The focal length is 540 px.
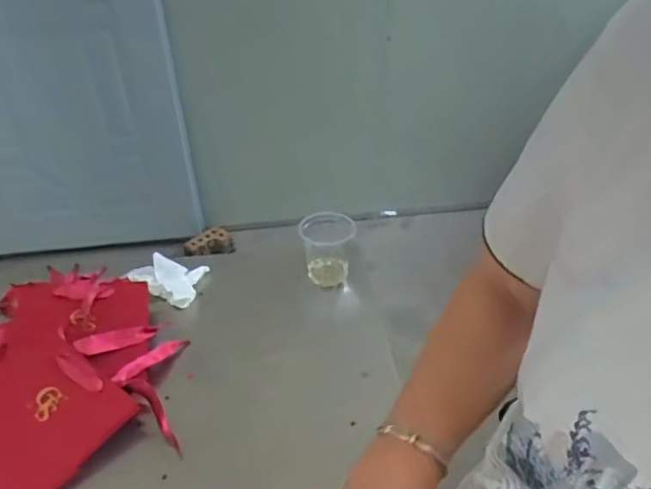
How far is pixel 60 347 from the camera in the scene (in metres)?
0.56

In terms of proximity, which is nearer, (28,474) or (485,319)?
(485,319)

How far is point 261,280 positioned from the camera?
72.1 centimetres

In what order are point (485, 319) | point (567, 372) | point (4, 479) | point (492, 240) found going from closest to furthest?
point (567, 372), point (492, 240), point (485, 319), point (4, 479)

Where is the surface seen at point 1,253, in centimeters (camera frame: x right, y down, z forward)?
(-127.6, 3.8, 210.8)

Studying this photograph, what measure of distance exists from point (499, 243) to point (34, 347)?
48.7 centimetres

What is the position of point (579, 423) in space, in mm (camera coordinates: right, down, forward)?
(101, 71, 213)

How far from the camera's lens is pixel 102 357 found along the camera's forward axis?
575 mm

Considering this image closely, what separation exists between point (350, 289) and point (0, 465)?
16.57 inches

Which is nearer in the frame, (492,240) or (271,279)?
(492,240)

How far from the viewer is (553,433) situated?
0.736ft

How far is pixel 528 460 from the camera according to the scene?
0.24 m

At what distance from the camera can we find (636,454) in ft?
0.63

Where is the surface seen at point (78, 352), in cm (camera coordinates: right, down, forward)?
(-25.6, 11.2, 55.6)

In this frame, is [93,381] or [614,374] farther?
[93,381]

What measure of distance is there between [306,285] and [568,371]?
503 mm

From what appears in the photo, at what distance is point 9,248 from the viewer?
2.11 meters

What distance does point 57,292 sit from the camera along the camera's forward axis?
2.059 feet

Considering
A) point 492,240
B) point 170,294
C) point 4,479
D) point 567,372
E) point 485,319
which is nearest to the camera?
point 567,372

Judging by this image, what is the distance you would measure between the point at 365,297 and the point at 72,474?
38.3 cm

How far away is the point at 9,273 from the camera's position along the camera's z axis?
2.16 metres

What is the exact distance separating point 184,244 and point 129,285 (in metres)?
1.46

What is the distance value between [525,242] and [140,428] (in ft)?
1.41
